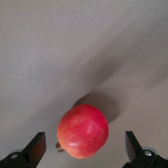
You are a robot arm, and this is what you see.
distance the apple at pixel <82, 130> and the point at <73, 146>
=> 0.024 meters.
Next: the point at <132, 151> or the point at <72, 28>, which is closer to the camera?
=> The point at <132, 151>.
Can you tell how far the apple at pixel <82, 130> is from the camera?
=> 0.178 meters.
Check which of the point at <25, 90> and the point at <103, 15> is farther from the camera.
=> The point at <25, 90>.
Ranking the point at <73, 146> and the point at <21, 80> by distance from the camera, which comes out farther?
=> The point at <21, 80>.
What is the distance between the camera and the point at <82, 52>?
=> 0.204 meters.
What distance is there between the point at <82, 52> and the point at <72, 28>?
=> 0.036 meters.
